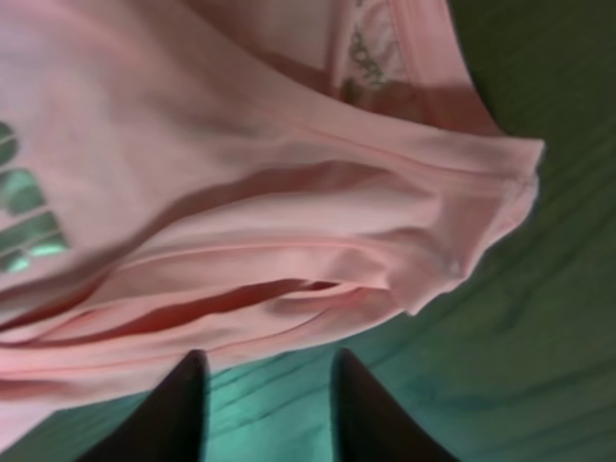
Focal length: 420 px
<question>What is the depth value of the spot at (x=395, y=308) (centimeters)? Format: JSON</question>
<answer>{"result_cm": 19.5}</answer>
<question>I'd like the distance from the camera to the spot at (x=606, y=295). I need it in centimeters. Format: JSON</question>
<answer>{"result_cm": 21.6}</answer>
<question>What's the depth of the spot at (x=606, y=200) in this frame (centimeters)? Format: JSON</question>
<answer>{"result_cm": 20.8}</answer>
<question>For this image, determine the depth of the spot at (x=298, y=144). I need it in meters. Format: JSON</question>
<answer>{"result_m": 0.181}</answer>
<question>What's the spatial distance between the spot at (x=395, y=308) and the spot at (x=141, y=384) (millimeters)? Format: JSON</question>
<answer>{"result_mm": 124}</answer>
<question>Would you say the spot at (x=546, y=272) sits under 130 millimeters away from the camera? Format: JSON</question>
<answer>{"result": false}</answer>
